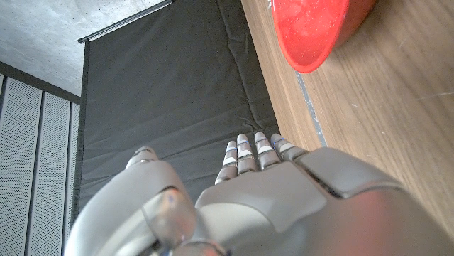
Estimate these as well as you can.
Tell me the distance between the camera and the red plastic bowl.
Somewhere near 21.1 cm.
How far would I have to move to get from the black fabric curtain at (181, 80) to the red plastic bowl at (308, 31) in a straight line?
The distance is about 58.2 cm.
